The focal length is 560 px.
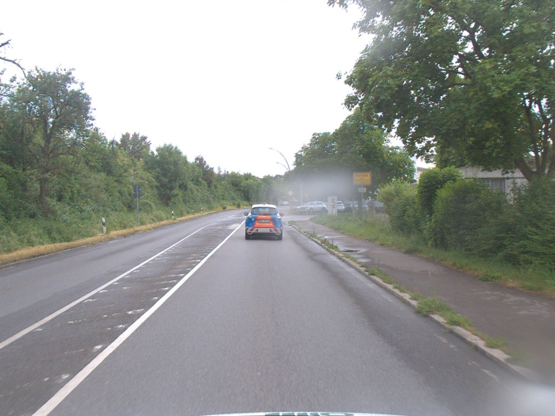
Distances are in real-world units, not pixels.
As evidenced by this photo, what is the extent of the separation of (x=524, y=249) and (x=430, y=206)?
7293mm

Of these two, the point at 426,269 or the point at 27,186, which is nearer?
the point at 426,269

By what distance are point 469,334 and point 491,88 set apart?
666cm

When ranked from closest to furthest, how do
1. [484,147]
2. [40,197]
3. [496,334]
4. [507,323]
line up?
[496,334] < [507,323] < [484,147] < [40,197]

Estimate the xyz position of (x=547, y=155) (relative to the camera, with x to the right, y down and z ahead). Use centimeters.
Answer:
(719, -134, 1486)

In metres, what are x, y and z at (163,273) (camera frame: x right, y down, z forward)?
(-2.64, 1.43, 12.93)

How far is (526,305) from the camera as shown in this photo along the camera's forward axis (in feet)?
27.1

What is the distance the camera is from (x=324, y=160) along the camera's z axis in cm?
5411

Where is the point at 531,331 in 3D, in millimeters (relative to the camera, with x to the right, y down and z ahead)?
(3020, 1396, 6645)

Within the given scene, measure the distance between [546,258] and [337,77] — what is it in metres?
6.90

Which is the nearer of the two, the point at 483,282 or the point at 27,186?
the point at 483,282

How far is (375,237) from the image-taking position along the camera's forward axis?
23.2 m

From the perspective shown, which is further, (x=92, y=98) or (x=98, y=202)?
(x=98, y=202)

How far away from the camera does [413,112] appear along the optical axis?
1390 centimetres

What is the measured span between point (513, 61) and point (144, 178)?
5546cm

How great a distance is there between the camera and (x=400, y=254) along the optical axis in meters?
16.6

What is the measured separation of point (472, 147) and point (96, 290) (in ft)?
32.2

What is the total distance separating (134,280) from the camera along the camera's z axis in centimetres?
1163

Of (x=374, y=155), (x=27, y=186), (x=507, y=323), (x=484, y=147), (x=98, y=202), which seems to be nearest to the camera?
(x=507, y=323)

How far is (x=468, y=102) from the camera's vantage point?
13.1m

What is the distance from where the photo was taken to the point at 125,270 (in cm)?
1373

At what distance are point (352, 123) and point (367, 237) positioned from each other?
33.0 m

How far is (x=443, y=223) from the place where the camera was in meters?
19.1
